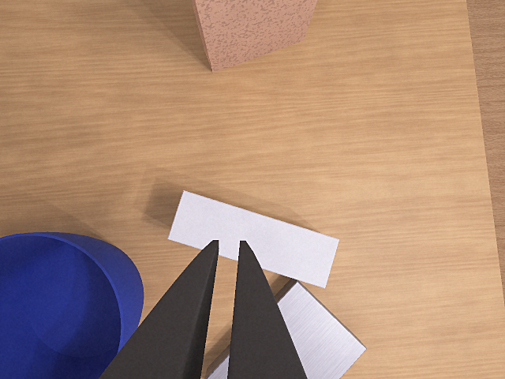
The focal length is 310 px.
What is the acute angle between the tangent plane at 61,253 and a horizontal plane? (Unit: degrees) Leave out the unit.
0
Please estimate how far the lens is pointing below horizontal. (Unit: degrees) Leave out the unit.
86
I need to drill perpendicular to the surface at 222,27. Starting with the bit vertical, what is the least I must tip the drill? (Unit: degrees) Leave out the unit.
90
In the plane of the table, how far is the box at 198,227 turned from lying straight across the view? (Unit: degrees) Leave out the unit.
17
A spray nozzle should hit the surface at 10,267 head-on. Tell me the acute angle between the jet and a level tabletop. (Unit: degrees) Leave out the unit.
11
